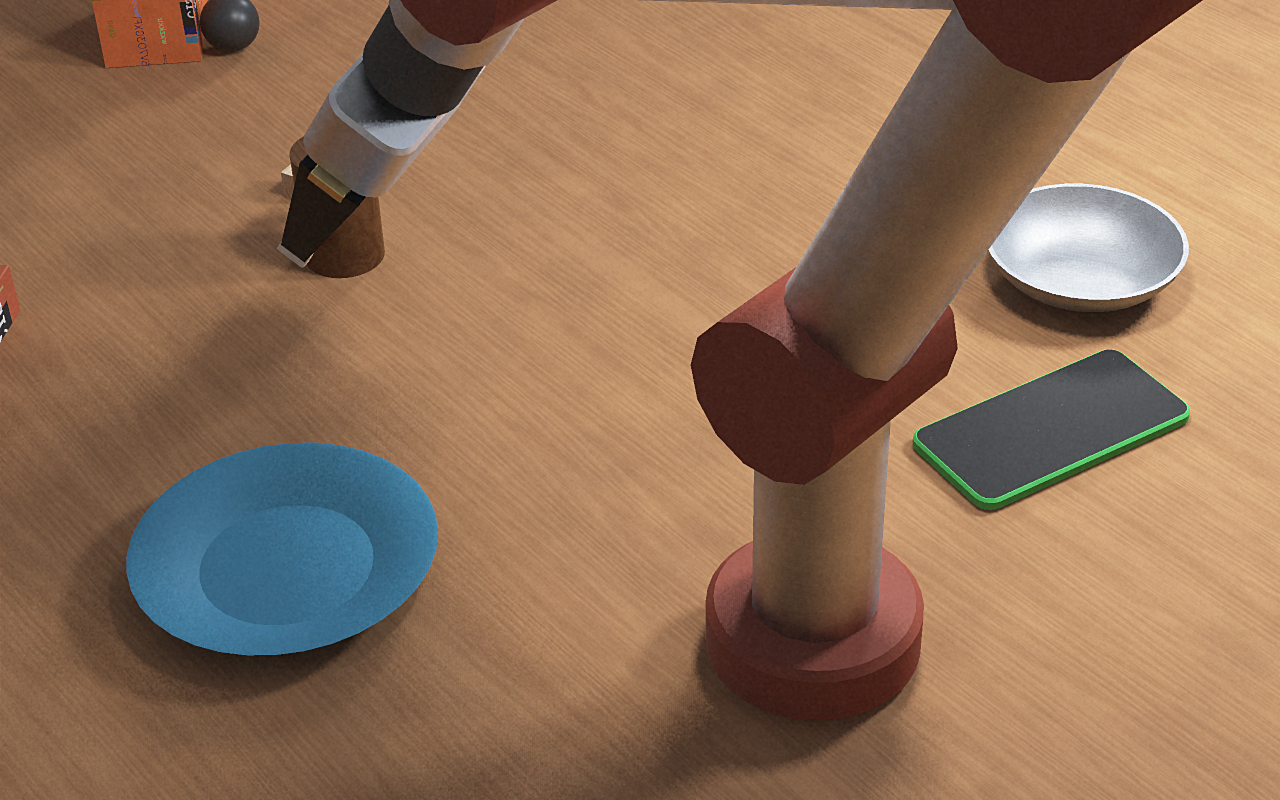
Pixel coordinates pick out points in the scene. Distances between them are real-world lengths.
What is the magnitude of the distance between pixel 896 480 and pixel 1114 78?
1.528ft

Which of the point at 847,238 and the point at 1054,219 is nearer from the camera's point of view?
the point at 847,238

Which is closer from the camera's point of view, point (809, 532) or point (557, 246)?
point (809, 532)

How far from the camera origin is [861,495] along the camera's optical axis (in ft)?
3.32

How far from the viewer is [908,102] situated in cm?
84.6

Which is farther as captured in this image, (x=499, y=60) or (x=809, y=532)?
(x=499, y=60)

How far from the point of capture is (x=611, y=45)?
158.5 centimetres

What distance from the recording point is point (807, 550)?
1.03 m

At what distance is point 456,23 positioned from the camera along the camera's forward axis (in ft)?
3.40

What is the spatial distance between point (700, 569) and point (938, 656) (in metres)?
0.14

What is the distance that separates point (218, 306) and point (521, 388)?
21.1cm

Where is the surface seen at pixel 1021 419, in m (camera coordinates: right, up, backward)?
(0.217, -0.011, -1.235)

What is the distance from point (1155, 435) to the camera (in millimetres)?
1229

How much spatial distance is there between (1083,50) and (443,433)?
0.59m

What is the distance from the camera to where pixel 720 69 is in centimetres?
155.6

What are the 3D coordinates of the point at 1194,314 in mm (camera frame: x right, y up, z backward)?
(337, 52, -1321)

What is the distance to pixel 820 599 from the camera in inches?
41.21

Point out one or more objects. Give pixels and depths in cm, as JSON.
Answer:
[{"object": "ball", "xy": [229, 24], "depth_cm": 156.1}, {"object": "phone", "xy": [1049, 428], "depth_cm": 122.9}]
